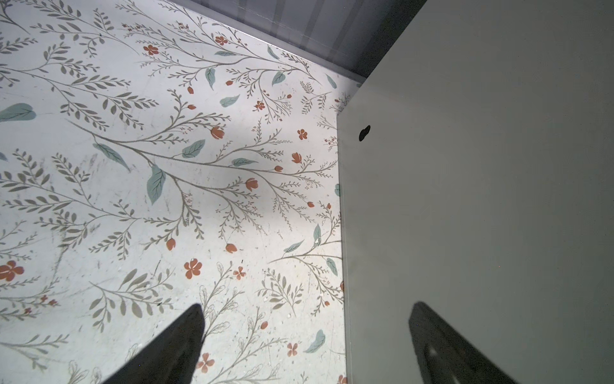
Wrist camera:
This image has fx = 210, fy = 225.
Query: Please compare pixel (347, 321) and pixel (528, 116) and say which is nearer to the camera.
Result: pixel (528, 116)
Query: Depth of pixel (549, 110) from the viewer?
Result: 115 mm
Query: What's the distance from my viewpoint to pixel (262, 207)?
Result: 262 mm
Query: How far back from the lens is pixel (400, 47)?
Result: 234 mm
